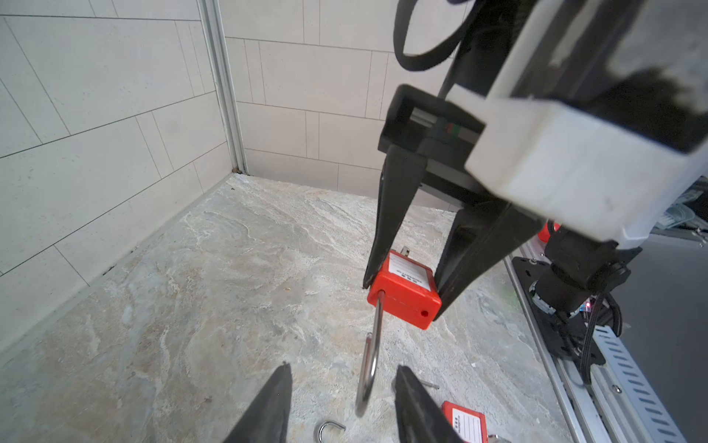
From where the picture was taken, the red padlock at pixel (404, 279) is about 14.4 centimetres away.
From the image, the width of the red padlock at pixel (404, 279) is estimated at 3.9 centimetres.
